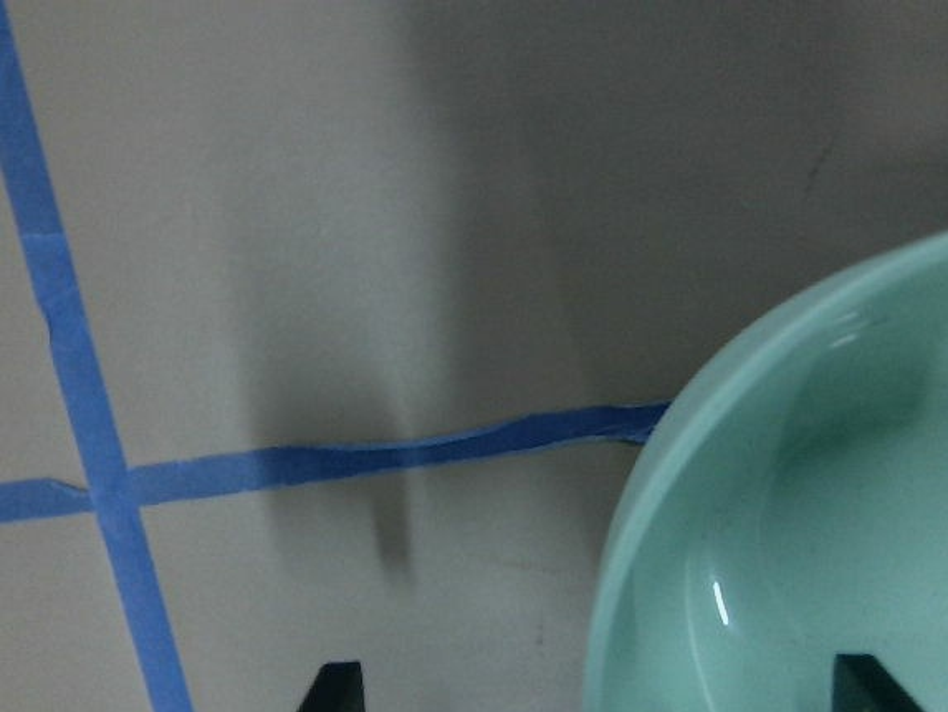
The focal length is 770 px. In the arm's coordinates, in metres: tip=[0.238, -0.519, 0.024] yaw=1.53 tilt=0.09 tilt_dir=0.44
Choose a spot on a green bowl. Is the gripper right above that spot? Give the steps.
Green bowl: pixel (844, 489)
Going straight down, the gripper lands at: (578, 605)
Gap right in the image ≈ 0.060 m
Gap up in the image ≈ 0.032 m
Image right, in the arm's axes = (cos(yaw), sin(yaw)) = (cos(1.53), sin(1.53)) = (0.041, 0.999)
Image up, in the arm's axes = (-sin(yaw), cos(yaw)) = (-0.999, 0.041)
Move = gap right × image right + gap up × image up = 0.060 × (0.041, 0.999) + 0.032 × (-0.999, 0.041) = (-0.030, 0.061) m
Target = tip + move = (0.238, -0.519) + (-0.030, 0.061) = (0.208, -0.458) m
Distance to move = √((-0.030)² + 0.061²) = 0.068 m
Lined up (within 0.02 m)? 0.068 ≥ 0.02, so no
